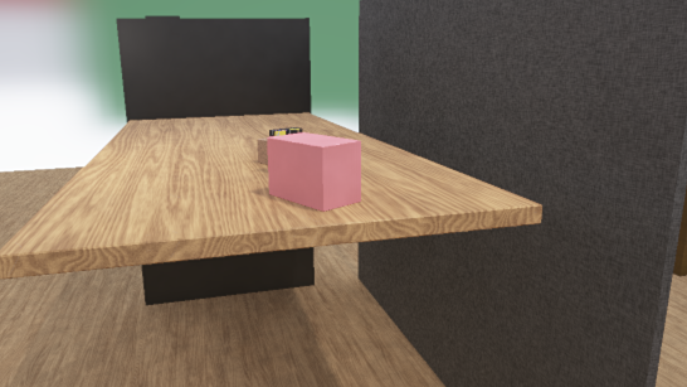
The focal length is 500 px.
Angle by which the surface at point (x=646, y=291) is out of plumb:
0 deg
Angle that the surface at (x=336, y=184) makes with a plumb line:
0 deg
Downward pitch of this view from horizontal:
15 deg
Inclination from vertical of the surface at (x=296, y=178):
0 deg
